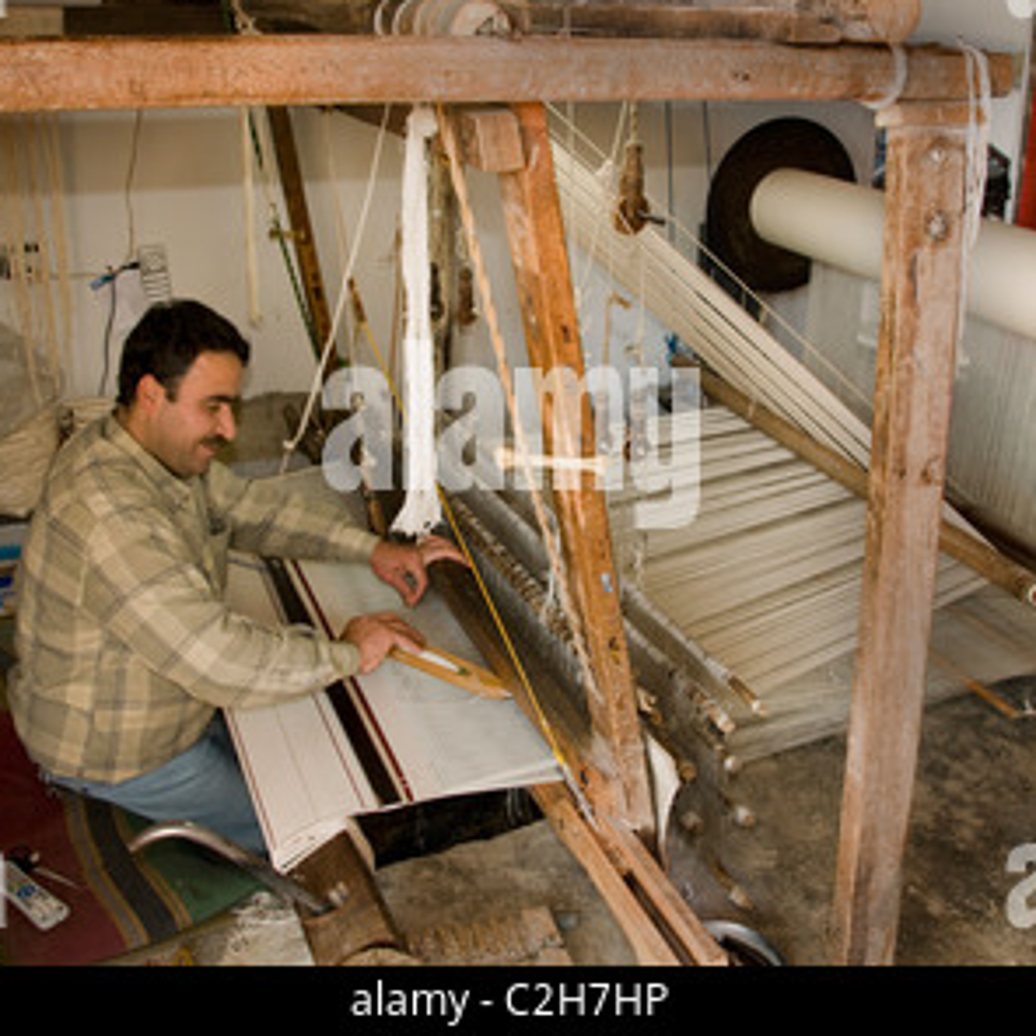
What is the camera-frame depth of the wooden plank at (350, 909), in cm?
229.1
